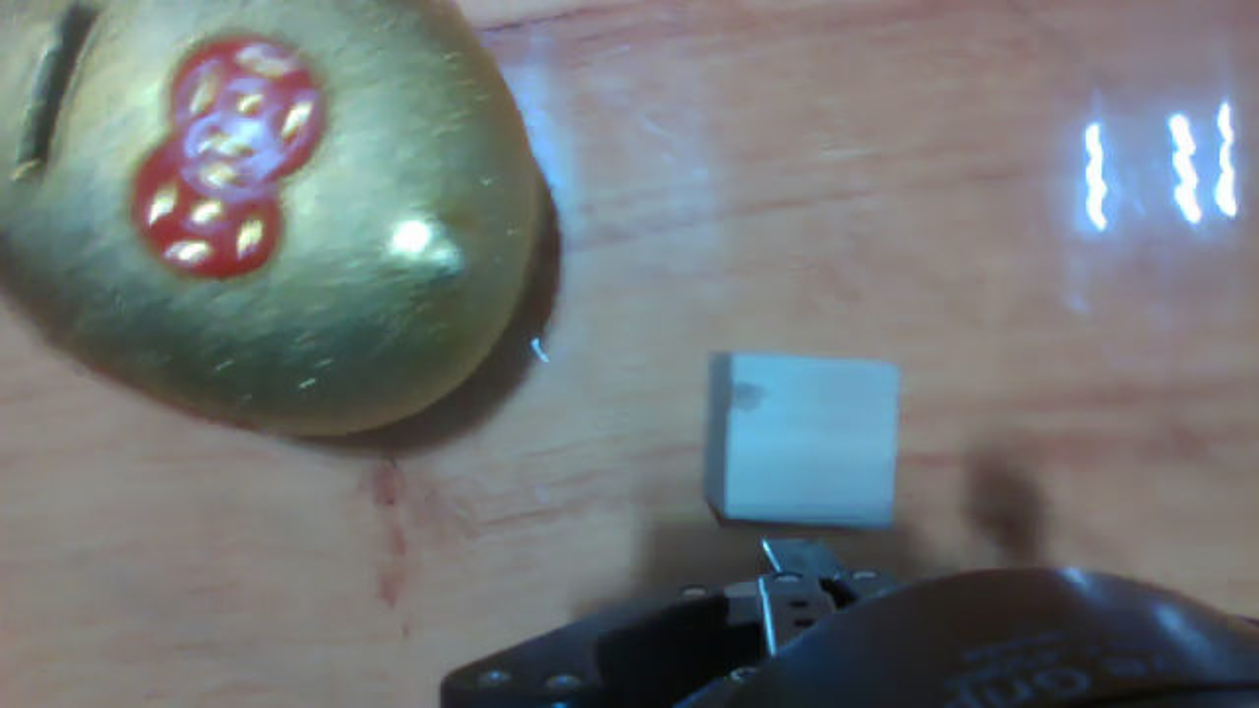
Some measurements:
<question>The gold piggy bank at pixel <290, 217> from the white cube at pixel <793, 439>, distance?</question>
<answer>They're about 14.9 cm apart.</answer>
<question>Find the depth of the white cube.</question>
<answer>Around 26.1 cm.</answer>
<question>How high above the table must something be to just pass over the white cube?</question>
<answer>It reaches 4.9 cm.</answer>
